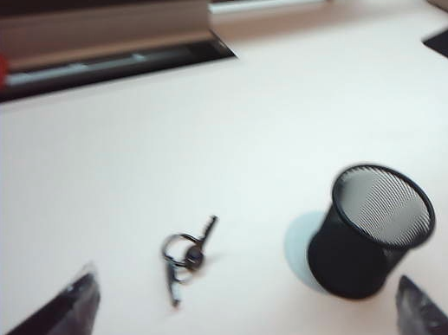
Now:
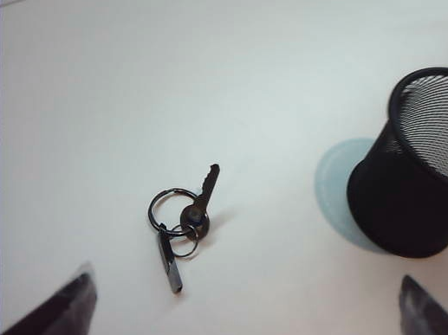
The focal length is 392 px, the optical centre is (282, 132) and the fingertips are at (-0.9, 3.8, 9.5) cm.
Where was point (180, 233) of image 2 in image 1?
[182, 265]
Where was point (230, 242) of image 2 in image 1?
[217, 276]
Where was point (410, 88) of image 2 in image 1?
[347, 176]
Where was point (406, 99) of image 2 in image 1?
[344, 183]
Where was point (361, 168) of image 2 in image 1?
[317, 232]
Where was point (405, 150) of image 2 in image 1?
[343, 218]
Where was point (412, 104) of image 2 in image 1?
[349, 187]
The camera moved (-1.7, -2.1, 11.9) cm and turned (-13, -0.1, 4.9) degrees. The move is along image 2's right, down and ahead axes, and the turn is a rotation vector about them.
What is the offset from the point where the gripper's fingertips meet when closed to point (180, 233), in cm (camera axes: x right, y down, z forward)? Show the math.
Same point in image 1: (182, 265)
Lens distortion: small
With the camera's turn undone = (182, 265) rotated by (13, 0.1, -4.9) degrees = (195, 179)
Shift in y = 179 - 233 = -54 px
Pixels from centre = 179 - 132 = 47 px
Depth = (focal length · move down - pixels from centre · move ahead) / shift = (392 · (-2.1) - 47 · 11.9) / (-54) = (-823.2 - 559.3) / (-54) = -1382.5 / (-54) = 25.6 cm
Right of the camera = (x - centre x) · depth / focal length = (180 - 282) · 25.6 / 392 = -6.7 cm
Down from the camera = (y - centre y) · depth / focal length = (233 - 132) · 25.6 / 392 = 6.6 cm
From the fingertips = (right, down, depth) - fingertips = (-6.7, 6.6, 25.6) - (-0.9, 3.8, 9.5) = (-5.8, 2.8, 16.1) cm
Between the fingers? no
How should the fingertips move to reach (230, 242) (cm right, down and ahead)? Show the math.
Same point in image 1: (217, 276)
Lens distortion: small
With the camera's turn undone = (217, 276) rotated by (13, 0.1, -4.9) degrees = (229, 186)
Shift in y = 186 - 242 = -56 px
Pixels from centre = 186 - 132 = 54 px
Depth = (focal length · move down - pixels from centre · move ahead) / shift = (392 · (-2.1) - 54 · 11.9) / (-56) = (-823.2 - 642.6) / (-56) = -1465.8 / (-56) = 26.2 cm
Right of the camera = (x - centre x) · depth / focal length = (230 - 282) · 26.2 / 392 = -3.5 cm
Down from the camera = (y - centre y) · depth / focal length = (242 - 132) · 26.2 / 392 = 7.4 cm
From the fingertips = (right, down, depth) - fingertips = (-3.5, 7.4, 26.2) - (-0.9, 3.8, 9.5) = (-2.6, 3.6, 16.7) cm
Between the fingers? no
